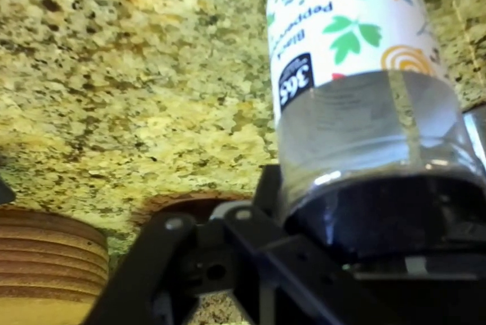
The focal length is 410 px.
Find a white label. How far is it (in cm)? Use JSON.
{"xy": [348, 23], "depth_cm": 14.3}
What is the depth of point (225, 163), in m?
0.362
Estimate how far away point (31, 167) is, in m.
0.338
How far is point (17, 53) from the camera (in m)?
0.231
